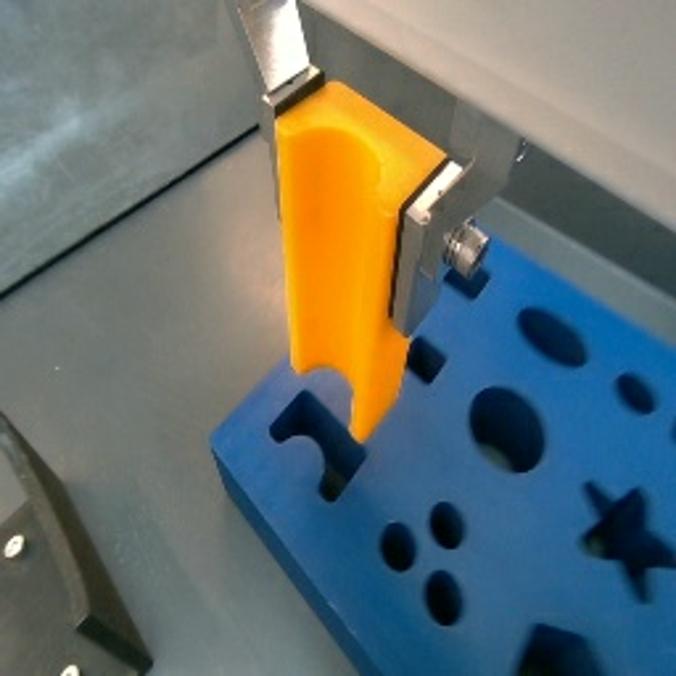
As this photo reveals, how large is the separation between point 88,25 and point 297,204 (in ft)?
1.34

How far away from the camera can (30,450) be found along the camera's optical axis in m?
0.23

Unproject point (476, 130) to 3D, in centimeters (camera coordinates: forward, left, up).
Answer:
(9.7, -3.5, 3.7)

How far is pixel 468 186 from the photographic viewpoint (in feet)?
0.34

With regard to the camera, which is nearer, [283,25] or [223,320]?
[283,25]

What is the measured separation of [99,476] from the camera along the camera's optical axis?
0.903 ft

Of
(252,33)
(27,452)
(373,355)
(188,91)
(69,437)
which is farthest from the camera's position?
(188,91)

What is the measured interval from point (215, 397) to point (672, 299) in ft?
1.24

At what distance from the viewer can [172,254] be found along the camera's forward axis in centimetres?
38.4

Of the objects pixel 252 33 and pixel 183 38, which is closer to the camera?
pixel 252 33

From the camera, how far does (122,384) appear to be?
31.2cm

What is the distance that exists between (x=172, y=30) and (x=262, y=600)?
444 millimetres

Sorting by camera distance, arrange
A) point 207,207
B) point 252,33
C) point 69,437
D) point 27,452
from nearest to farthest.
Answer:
1. point 252,33
2. point 27,452
3. point 69,437
4. point 207,207

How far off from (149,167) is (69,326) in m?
0.15

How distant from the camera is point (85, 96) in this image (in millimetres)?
402

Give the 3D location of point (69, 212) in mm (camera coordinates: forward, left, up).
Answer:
(388, 247, 89)

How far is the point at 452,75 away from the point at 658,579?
8.26 inches

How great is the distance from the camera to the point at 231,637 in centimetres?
22.6

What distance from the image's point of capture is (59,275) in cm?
37.4

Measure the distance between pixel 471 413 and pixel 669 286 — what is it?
0.746 ft

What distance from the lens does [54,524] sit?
202 mm

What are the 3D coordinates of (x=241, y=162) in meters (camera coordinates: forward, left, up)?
(0.458, 0.099, 0.147)

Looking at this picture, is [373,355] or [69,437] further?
[69,437]
